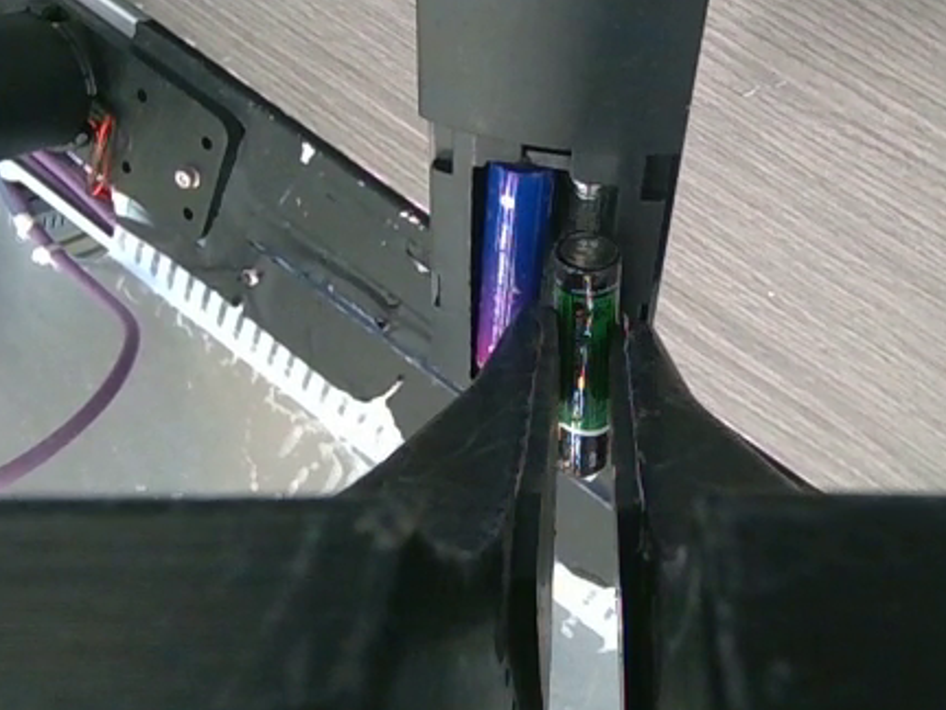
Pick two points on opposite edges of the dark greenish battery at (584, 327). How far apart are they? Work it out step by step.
Physical size ≈ 3.6 cm
Endpoints: (579, 474), (588, 233)
Size in the image = √((588 - 579)² + (474 - 233)²) = 241 px
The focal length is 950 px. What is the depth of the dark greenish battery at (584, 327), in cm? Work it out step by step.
Distance from the camera = focal length · physical size / size in the image = 950 · 3.6 / 241 = 14.2 cm
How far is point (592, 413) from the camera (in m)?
0.138
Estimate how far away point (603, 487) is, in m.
0.398
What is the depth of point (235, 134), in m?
0.412
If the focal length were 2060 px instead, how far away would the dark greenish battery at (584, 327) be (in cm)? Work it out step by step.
Distance from the camera = focal length · physical size / size in the image = 2060 · 3.6 / 241 = 30.8 cm
